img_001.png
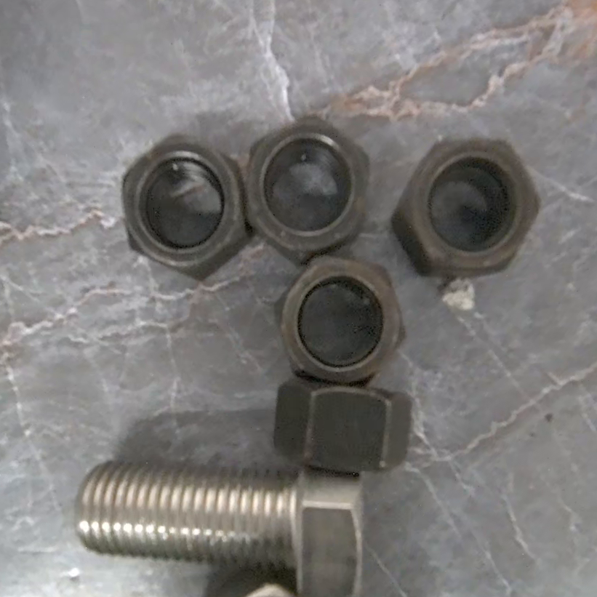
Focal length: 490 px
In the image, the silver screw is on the left.
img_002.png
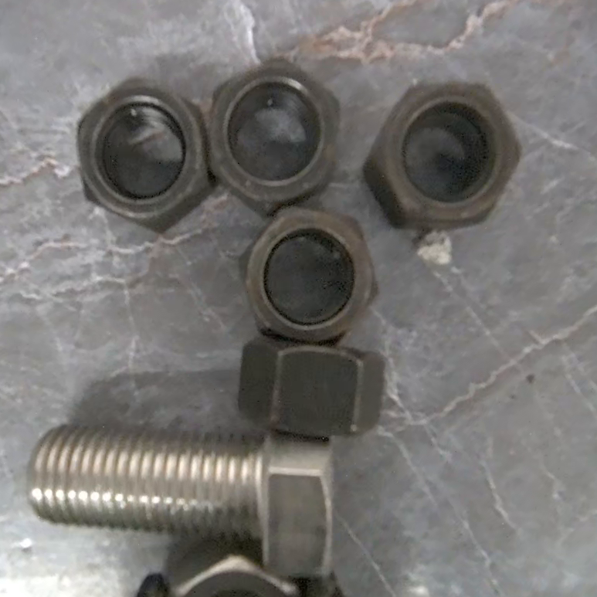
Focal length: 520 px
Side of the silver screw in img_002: left.
